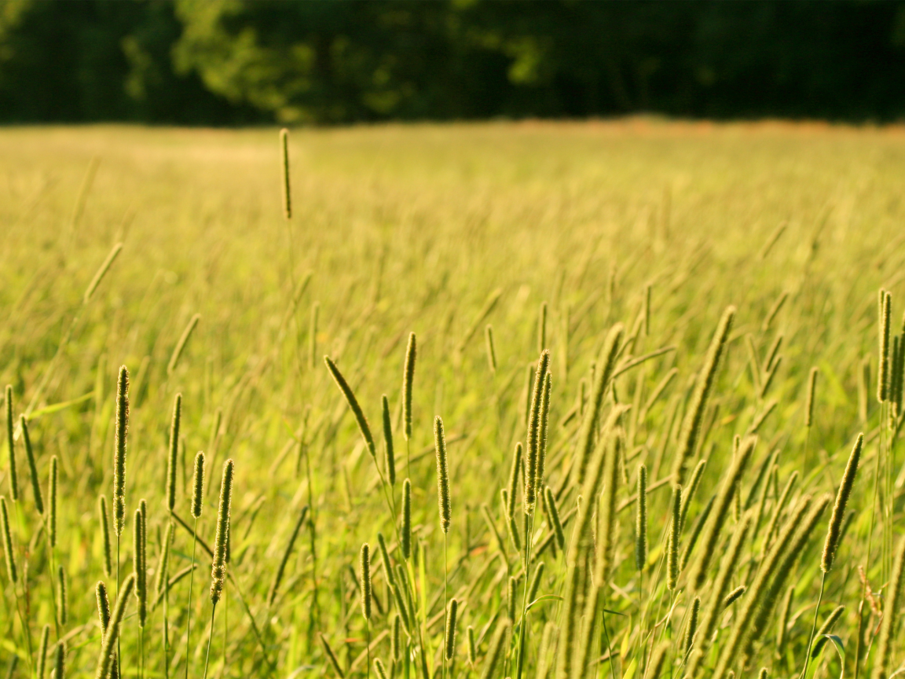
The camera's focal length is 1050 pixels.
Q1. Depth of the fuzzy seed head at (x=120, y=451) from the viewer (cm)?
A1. 64.5 cm

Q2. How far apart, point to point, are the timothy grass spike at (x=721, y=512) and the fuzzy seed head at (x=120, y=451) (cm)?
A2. 35.9 cm

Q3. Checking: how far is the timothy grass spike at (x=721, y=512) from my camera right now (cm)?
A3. 56.0 cm

